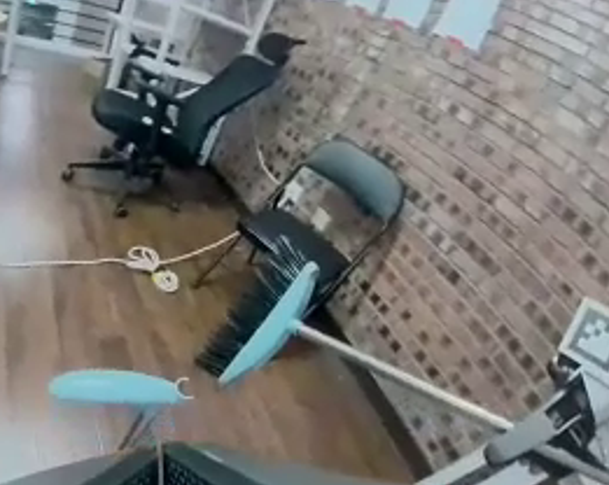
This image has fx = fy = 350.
| pixel (241, 439) camera distance (m) | 1.1 |
| closest between pixel (75, 145) and pixel (444, 110) | pixel (444, 110) |
| farther one between pixel (309, 404) and pixel (82, 348) | pixel (309, 404) |
